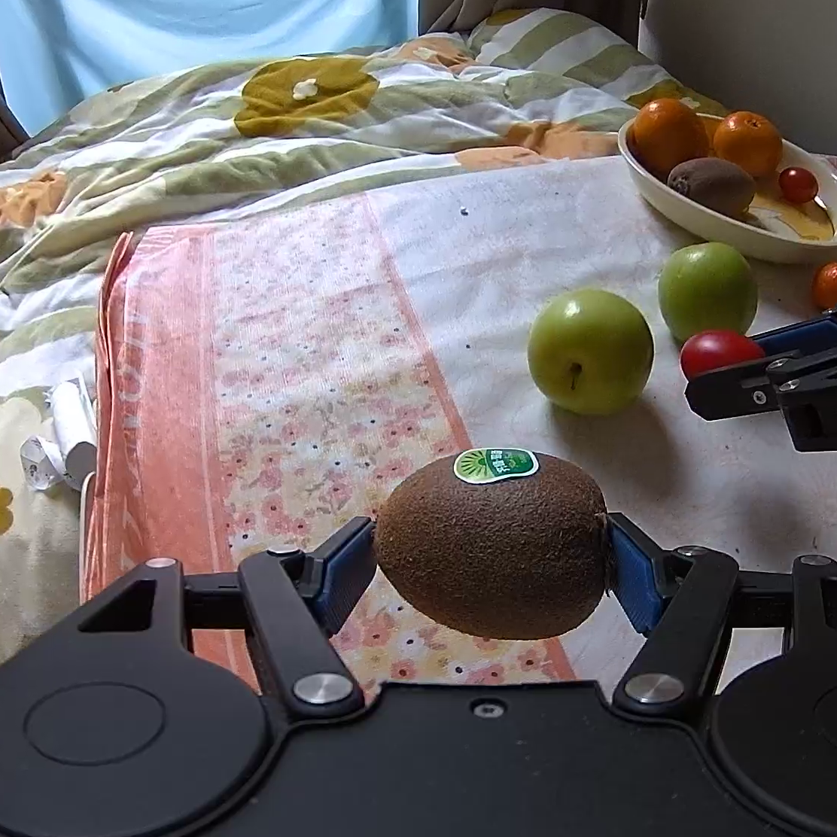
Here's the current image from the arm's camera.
1. Which direction should the kiwi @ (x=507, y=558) be pushed, toward the camera or away from the camera, so it ends up the same distance from the lens as the green apple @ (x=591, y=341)?
away from the camera
2. Consider two claims. First: the kiwi is farther from the lens than the green apple. Second: the green apple is farther from the lens than the kiwi. Which one is correct, the first claim or the second claim?
the second claim
